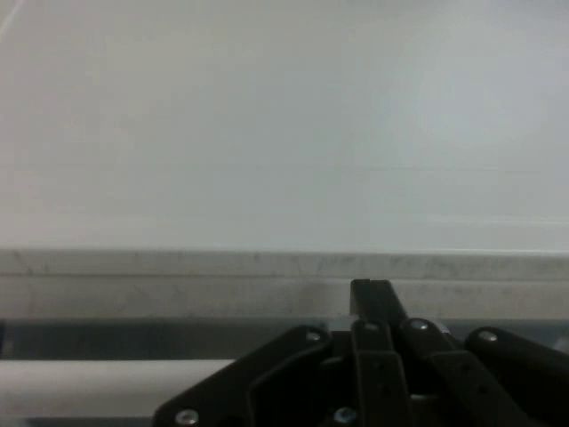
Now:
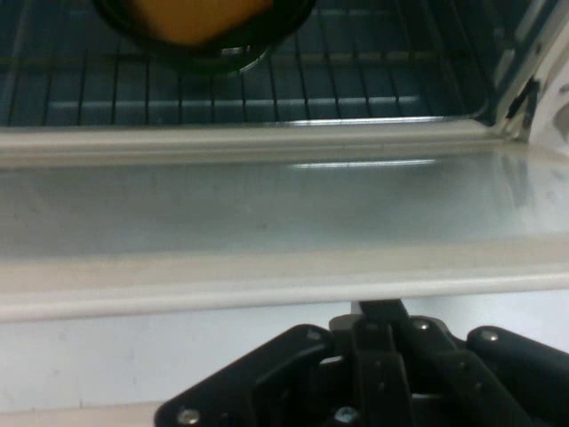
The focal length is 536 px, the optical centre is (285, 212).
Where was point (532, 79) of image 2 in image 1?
out of view
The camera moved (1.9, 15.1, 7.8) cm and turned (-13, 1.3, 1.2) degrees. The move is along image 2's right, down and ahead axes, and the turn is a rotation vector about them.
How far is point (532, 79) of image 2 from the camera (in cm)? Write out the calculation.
Same point in image 1: out of view, so can't triangulate
Estimated depth ≈ 32.9 cm
